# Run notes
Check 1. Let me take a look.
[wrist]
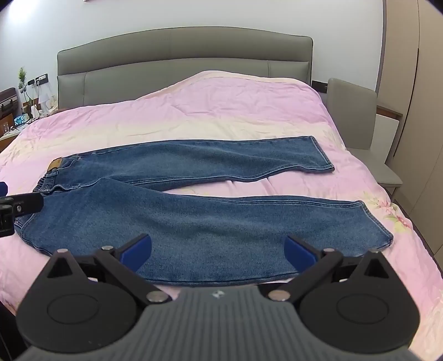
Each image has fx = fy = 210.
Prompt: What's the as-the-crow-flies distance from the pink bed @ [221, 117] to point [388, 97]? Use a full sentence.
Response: A straight line from the pink bed @ [221, 117] to point [388, 97] would be 165 cm long.

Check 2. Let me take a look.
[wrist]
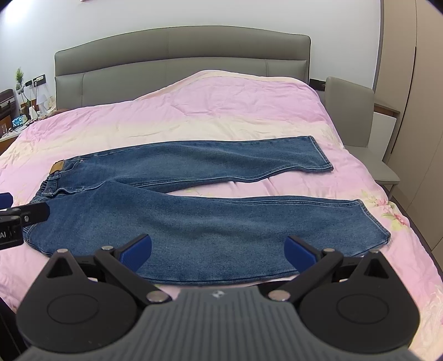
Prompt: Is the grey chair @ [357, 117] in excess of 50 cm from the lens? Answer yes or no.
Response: yes

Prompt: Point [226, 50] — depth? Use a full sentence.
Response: The distance from the camera to point [226, 50] comes out to 117 cm.

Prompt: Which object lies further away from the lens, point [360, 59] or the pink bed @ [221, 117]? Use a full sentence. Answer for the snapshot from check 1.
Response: Given point [360, 59] and the pink bed @ [221, 117], the farther one from the lens is point [360, 59].

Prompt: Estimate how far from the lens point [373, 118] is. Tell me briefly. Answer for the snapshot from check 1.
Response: The camera sees point [373, 118] at a depth of 109 cm.

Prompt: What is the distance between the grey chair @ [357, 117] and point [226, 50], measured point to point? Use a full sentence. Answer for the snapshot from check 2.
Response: The distance from the grey chair @ [357, 117] to point [226, 50] is 99 cm.

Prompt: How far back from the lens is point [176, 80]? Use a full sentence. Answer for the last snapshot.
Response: Relative to the camera, point [176, 80] sits at a depth of 118 cm.

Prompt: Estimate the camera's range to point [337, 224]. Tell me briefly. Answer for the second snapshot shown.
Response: The distance between the lens and point [337, 224] is 44 cm.

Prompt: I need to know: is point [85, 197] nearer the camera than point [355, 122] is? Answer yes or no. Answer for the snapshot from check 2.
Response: yes

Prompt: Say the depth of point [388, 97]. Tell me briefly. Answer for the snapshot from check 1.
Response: The camera is separated from point [388, 97] by 128 cm.

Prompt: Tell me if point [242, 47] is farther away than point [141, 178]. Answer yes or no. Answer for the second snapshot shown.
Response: yes

